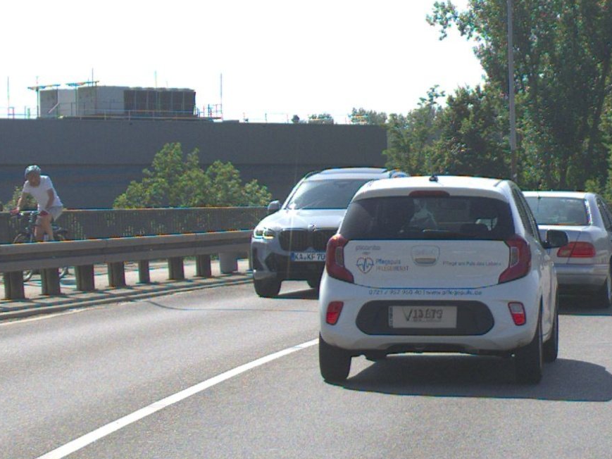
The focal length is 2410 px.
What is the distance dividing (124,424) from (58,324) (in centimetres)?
1013

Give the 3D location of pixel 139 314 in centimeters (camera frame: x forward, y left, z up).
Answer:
(2536, 175, -88)

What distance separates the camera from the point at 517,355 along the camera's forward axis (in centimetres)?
1657

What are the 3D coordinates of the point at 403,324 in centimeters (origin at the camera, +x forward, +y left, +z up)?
(1647, -66, -64)

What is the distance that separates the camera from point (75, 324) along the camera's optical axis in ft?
78.2

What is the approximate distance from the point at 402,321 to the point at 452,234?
2.24 ft

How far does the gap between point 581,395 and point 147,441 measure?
414 centimetres

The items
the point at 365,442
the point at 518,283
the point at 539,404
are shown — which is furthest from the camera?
the point at 518,283

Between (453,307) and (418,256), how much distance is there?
421 millimetres

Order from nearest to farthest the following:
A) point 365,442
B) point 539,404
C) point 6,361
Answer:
1. point 365,442
2. point 539,404
3. point 6,361

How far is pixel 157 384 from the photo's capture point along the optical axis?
1648 cm

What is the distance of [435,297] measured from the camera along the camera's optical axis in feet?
53.9

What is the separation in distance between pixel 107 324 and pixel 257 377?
6.92 metres

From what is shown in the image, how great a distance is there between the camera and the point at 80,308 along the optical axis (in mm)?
26494

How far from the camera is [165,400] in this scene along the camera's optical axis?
1543 cm

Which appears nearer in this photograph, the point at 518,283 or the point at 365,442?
the point at 365,442

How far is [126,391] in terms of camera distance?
15977mm

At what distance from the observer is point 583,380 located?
56.6ft

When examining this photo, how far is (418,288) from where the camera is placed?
16.5 m

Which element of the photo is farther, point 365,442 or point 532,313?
point 532,313

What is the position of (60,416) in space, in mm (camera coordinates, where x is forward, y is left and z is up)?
(14408, 1454, -1104)

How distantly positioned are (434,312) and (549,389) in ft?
3.10
